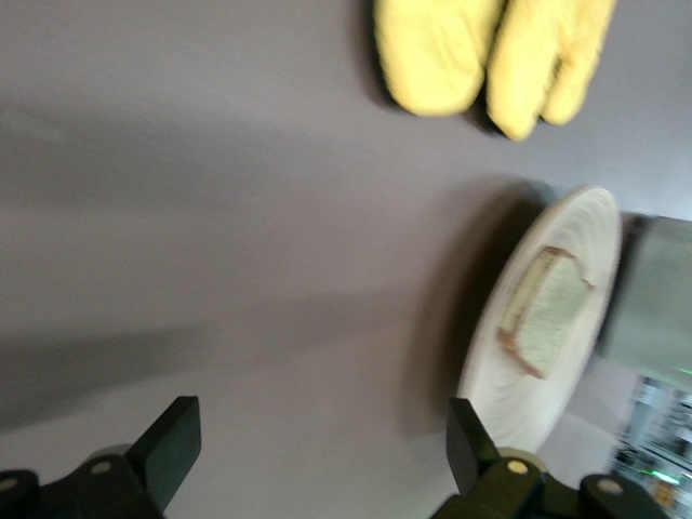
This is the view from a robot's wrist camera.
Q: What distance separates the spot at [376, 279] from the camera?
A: 258mm.
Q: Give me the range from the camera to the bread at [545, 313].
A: 376mm.
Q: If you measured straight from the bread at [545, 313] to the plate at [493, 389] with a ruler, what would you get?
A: 85mm.
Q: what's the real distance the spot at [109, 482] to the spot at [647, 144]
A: 727mm.
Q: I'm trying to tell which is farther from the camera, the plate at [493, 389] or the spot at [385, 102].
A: The plate at [493, 389].
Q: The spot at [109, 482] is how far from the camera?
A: 98mm.
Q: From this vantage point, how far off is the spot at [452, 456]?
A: 140mm.
